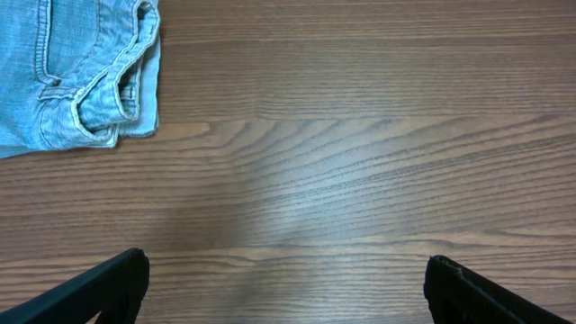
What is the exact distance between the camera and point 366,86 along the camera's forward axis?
0.311 meters

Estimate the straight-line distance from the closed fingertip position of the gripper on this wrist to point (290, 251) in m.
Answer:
0.189

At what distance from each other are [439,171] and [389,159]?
0.054 m

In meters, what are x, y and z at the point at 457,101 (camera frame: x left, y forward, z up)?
(-0.182, 0.314, 0.067)

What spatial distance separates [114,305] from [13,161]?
0.960 feet

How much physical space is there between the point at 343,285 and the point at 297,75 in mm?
215

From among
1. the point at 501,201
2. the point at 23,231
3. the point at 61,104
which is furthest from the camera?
the point at 501,201

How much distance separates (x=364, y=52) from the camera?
31.7 centimetres

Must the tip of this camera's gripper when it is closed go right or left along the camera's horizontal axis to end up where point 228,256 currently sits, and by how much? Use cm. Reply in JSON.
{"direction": "left", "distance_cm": 5.6}

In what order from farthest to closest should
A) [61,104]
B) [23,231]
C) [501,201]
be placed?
[501,201]
[23,231]
[61,104]

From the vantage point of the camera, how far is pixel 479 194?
11.73 inches

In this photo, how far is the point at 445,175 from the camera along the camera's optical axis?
29.9 centimetres

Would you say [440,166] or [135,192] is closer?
[135,192]

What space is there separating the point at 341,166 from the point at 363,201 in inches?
1.57

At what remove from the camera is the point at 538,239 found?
0.964 feet

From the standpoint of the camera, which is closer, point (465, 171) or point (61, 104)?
point (61, 104)

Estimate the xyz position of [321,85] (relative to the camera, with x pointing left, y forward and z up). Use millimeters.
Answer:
(-34, 308, 82)

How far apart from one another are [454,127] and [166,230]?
1.020ft

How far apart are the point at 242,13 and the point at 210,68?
7.3cm

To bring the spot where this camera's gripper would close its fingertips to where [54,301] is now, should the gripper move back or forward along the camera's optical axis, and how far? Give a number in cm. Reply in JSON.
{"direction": "back", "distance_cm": 3.5}

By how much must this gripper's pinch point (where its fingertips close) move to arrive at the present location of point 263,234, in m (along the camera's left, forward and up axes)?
(0.024, 0.183, -0.034)

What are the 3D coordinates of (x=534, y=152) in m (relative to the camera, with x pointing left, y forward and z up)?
(-0.262, 0.310, 0.011)

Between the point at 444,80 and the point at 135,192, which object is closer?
the point at 135,192

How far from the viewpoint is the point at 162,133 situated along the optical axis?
0.947 ft

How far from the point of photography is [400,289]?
278 millimetres

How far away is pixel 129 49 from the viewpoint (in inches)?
10.22

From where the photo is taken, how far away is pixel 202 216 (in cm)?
27.8
